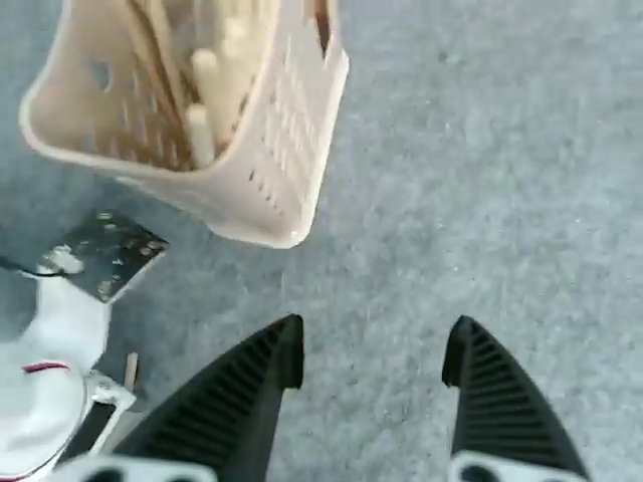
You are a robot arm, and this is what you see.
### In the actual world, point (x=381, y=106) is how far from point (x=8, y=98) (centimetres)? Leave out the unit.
27.3

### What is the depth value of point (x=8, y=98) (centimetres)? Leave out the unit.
33.2

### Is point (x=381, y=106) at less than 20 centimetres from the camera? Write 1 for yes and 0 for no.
0

